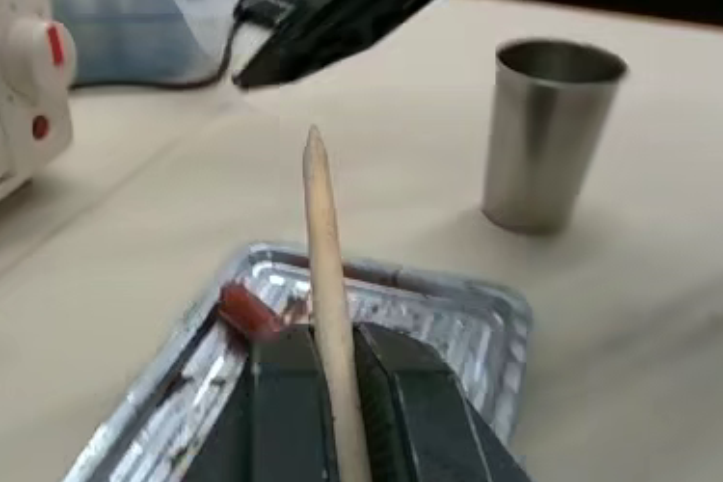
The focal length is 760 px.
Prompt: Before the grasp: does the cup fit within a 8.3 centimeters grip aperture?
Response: yes

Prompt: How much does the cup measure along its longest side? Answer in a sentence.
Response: I make the cup about 9.8 centimeters.

